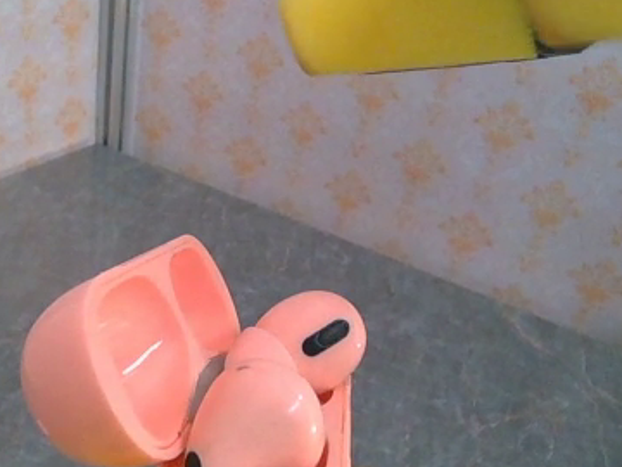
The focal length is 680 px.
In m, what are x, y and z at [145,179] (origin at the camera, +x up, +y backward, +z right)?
(0.067, -0.821, -0.202)

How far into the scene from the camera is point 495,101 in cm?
71.3

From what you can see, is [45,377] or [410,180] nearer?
[45,377]

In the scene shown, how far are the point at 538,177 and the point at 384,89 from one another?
184 millimetres

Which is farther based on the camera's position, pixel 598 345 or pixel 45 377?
pixel 598 345

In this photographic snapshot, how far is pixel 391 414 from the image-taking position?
534mm

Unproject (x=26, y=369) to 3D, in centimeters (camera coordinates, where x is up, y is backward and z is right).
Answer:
(-1.4, -6.7, -3.0)

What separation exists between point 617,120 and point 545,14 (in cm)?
65.1

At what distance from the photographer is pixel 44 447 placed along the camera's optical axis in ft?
1.410

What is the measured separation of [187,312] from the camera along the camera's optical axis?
10.6 cm

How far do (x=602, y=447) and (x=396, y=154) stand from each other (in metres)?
0.365

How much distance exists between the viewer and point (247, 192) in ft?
2.866

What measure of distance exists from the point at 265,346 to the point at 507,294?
2.390 ft

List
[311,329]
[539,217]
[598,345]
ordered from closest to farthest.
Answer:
1. [311,329]
2. [598,345]
3. [539,217]

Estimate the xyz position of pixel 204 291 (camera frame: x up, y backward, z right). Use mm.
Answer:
(-10, -112, -18)

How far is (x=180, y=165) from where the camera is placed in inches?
35.56

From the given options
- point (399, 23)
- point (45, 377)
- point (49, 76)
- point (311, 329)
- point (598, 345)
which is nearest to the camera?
point (45, 377)

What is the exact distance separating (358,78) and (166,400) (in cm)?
71.3

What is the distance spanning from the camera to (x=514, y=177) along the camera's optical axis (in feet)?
2.397

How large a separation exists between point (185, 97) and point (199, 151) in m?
0.070

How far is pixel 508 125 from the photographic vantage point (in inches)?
28.19

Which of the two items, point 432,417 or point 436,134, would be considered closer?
point 432,417

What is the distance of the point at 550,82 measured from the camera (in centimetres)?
68.7
